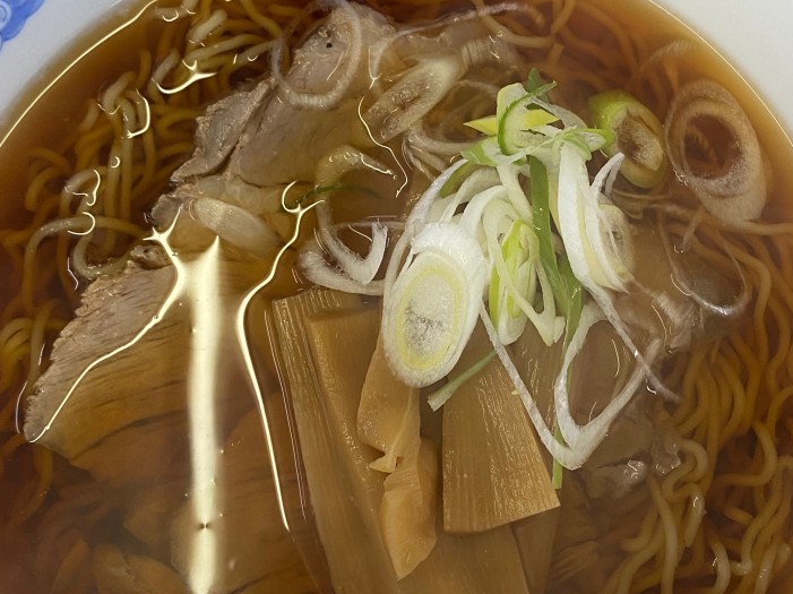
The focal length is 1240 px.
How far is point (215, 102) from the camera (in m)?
0.242
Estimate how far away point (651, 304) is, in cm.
23.0
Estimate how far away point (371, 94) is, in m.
0.241
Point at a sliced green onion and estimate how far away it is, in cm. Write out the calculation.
Location: (433, 304)
Opposite edges: (408, 384), (457, 225)
Span in pixels = √((457 - 408)² + (384 - 225)²) = 166 px
True span ≈ 2.9 cm
Depth = focal length × true span / span in pixels = 1240 × 2.9 / 166 = 21.7 cm
